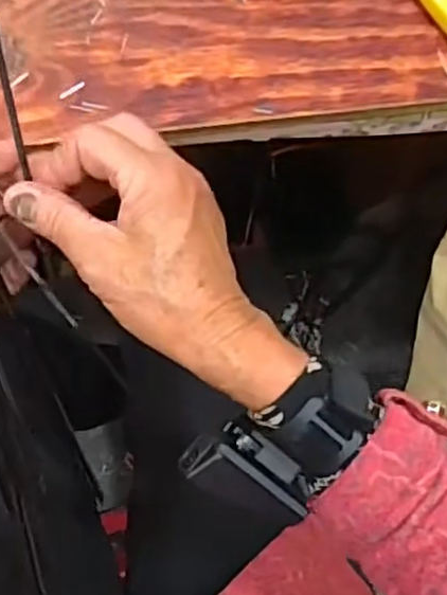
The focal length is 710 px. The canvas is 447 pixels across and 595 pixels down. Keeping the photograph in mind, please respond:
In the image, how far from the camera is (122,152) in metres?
0.330

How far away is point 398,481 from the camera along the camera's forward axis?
12.71 inches

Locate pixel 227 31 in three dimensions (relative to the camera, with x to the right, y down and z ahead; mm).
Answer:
(1, -159, 464)

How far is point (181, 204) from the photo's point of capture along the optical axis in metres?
0.327

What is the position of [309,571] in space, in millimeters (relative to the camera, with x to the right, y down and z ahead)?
(70, 222, 549)

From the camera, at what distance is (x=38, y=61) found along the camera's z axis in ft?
1.449

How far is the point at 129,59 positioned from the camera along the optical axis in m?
0.449

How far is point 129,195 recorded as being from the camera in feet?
1.079

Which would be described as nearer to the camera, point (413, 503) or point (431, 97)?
point (413, 503)

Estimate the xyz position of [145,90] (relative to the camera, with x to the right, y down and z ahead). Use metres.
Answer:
(-0.048, -0.120, 0.445)

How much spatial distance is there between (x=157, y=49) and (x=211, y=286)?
196mm

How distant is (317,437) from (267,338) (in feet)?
0.169

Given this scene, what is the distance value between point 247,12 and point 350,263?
0.853 metres

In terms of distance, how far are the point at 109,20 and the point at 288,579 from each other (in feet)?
1.363

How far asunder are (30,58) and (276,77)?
14.9 cm

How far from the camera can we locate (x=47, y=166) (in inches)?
14.02

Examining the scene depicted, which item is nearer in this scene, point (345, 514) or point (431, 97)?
point (345, 514)

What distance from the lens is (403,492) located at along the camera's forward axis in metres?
0.323

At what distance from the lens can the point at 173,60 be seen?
45.3 cm

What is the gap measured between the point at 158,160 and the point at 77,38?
16.5 centimetres
